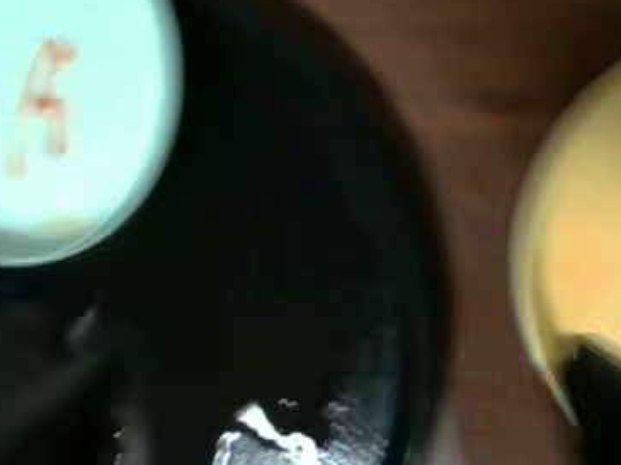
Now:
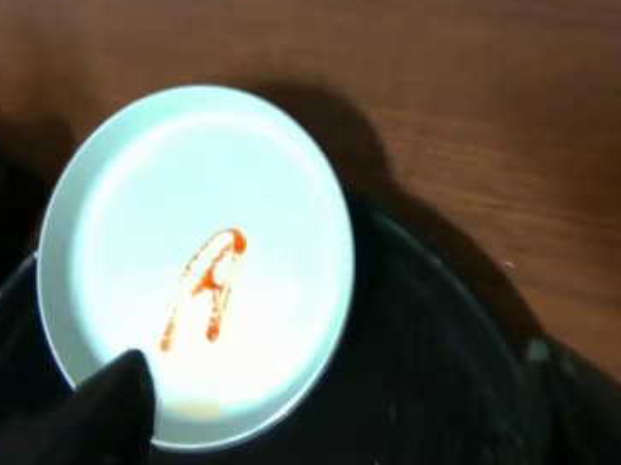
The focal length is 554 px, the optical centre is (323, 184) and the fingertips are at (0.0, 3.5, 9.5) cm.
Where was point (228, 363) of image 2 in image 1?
[76, 178]
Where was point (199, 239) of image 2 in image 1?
[31, 50]
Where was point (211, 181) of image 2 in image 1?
out of view
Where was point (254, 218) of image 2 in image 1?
[75, 26]
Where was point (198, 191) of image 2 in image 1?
out of view
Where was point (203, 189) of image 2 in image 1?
out of view
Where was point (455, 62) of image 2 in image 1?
out of view
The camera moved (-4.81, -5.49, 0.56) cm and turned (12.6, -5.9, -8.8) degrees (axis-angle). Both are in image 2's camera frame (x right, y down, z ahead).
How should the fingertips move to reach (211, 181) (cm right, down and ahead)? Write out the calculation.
Match in image 1: out of view, so can't triangulate
Depth ≈ 29.9 cm
Right of the camera = (x - centre x) · depth / focal length = (211 - 323) · 29.9 / 554 = -6.0 cm
Down from the camera = (y - centre y) · depth / focal length = (181 - 184) · 29.9 / 554 = -0.2 cm
From the fingertips = (right, down, depth) - fingertips = (-6.0, -0.2, 29.9) - (0.0, 3.5, 9.5) = (-6.0, -3.7, 20.4) cm
Between the fingers? no
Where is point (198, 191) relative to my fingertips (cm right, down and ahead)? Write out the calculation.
Match in image 1: out of view, so can't triangulate
Depth ≈ 30.2 cm
Right of the camera = (x - centre x) · depth / focal length = (198 - 323) · 30.2 / 554 = -6.8 cm
Down from the camera = (y - centre y) · depth / focal length = (191 - 184) · 30.2 / 554 = 0.4 cm
From the fingertips = (right, down, depth) - fingertips = (-6.8, 0.4, 30.2) - (0.0, 3.5, 9.5) = (-6.8, -3.1, 20.7) cm
Between the fingers? no
